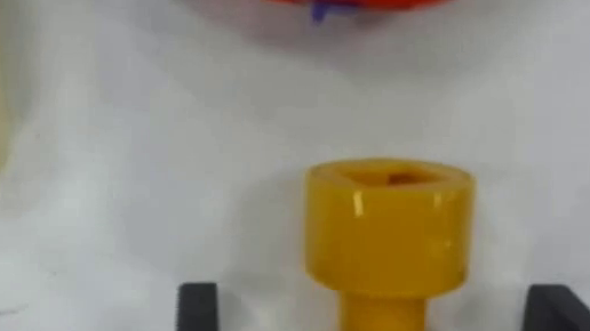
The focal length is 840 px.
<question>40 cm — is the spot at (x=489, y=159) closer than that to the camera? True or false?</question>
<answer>true</answer>
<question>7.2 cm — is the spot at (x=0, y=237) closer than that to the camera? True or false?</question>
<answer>false</answer>
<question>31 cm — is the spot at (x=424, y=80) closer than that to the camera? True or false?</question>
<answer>true</answer>
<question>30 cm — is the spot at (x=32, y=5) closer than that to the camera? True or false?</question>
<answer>true</answer>
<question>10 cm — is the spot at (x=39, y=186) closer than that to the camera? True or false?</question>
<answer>false</answer>
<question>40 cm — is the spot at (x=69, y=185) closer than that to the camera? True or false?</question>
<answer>true</answer>
